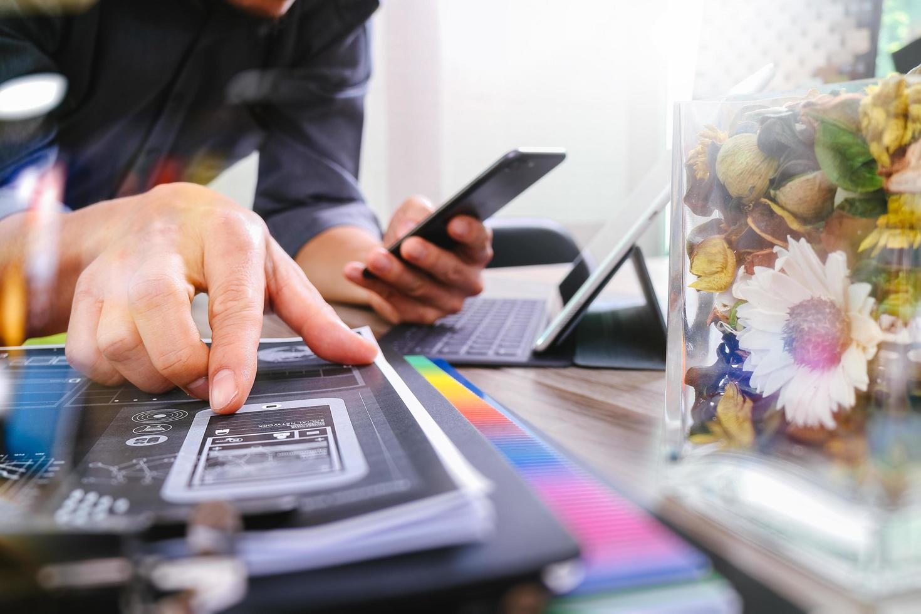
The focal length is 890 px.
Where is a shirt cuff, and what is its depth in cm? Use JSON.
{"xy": [317, 222], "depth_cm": 80.5}
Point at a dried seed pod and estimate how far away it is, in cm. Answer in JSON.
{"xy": [745, 168], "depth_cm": 34.7}
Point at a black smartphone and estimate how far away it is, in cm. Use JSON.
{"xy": [486, 193], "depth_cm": 58.9}
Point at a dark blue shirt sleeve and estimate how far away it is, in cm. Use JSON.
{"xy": [314, 143], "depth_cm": 87.6}
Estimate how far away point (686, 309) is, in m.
0.370
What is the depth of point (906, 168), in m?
0.318
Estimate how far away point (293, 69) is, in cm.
85.9
